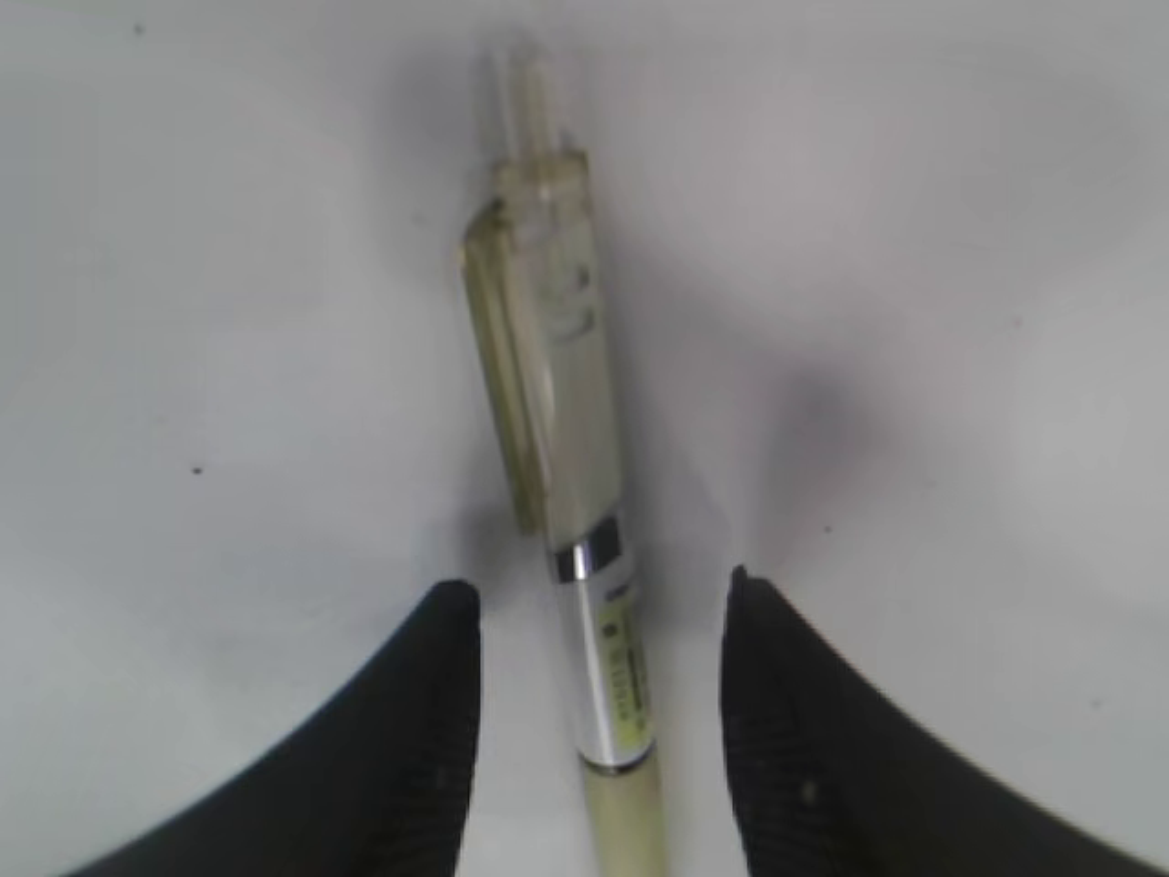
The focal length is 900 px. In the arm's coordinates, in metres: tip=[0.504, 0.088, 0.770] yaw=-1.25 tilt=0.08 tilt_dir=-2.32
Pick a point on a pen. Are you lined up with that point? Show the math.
Pen: pixel (581, 550)
Where the gripper would land: (602, 645)
Offset right in the picture ≈ -0.003 m
Offset up in the picture ≈ 0.015 m
Picture right, in the arm's axes = (cos(yaw), sin(yaw)) = (cos(-1.25), sin(-1.25)) = (0.315, -0.949)
Picture up, in the arm's axes = (-sin(yaw), cos(yaw)) = (0.949, 0.315)
Move = offset right × picture right + offset up × picture up = -0.003 × (0.315, -0.949) + 0.015 × (0.949, 0.315) = (0.013, 0.008) m
Target = tip + move = (0.504, 0.088) + (0.013, 0.008) = (0.517, 0.096) m
Distance to move = √(0.013² + 0.008²) = 0.015 m
Lined up (within 0.02 m)? 0.015 < 0.02, so yes
